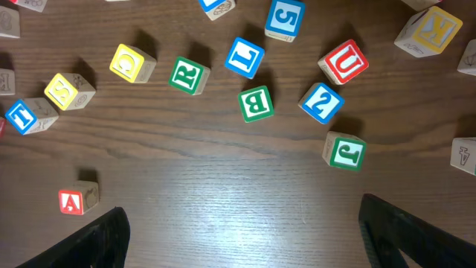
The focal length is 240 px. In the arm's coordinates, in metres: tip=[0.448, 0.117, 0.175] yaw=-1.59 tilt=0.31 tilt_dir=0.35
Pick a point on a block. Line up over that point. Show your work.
Block: at (430, 30)
Going straight down, the gripper lands at: (254, 141)
Error right in the picture ≈ 0.151 m
Error up in the picture ≈ 0.108 m
Picture right, in the arm's axes = (cos(yaw), sin(yaw)) = (cos(-1.59), sin(-1.59)) = (-0.019, -1.000)
Picture up, in the arm's axes = (-sin(yaw), cos(yaw)) = (1.000, -0.019)
Move = error right · picture right + error up · picture up = 0.151 · (-0.019, -1.000) + 0.108 · (1.000, -0.019) = (0.105, -0.153) m
New position = tip + move = (0.448, 0.117) + (0.105, -0.153) = (0.553, -0.036) m
Distance to move = √(0.105² + (-0.153)²) = 0.186 m
Lined up already (within 0.02 m)? 0.186 ≥ 0.02, so no
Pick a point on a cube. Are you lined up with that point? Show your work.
Cube: at (344, 62)
Going straight down, the gripper lands at: (254, 141)
Error right in the picture ≈ 0.082 m
Error up in the picture ≈ 0.082 m
Picture right, in the arm's axes = (cos(yaw), sin(yaw)) = (cos(-1.59), sin(-1.59)) = (-0.019, -1.000)
Picture up, in the arm's axes = (-sin(yaw), cos(yaw)) = (1.000, -0.019)
Move = error right · picture right + error up · picture up = 0.082 · (-0.019, -1.000) + 0.082 · (1.000, -0.019) = (0.080, -0.084) m
New position = tip + move = (0.448, 0.117) + (0.080, -0.084) = (0.528, 0.033) m
Distance to move = √(0.080² + (-0.084)²) = 0.116 m
Lined up (within 0.02 m)? 0.116 ≥ 0.02, so no
